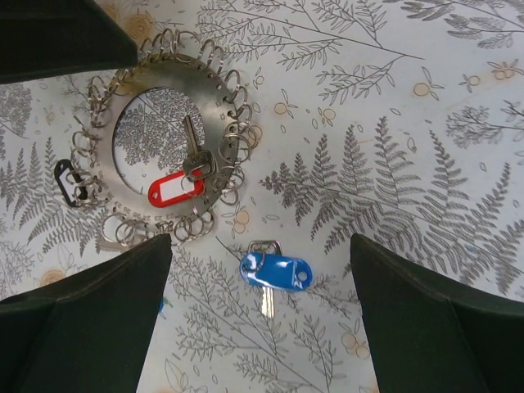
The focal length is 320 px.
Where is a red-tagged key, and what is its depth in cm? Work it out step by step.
Pixel: (173, 188)
Opposite edges: (170, 174), (180, 201)
Size in the image = √((180 - 170)² + (201 - 174)²) = 29 px
Physical size ≈ 2.2 cm
Depth = focal length × physical size / size in the image = 320 × 2.2 / 29 = 24.3 cm
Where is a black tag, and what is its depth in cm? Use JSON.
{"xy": [64, 167], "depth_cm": 28.3}
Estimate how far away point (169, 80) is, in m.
0.251
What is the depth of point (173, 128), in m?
0.249
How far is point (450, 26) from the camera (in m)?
0.188
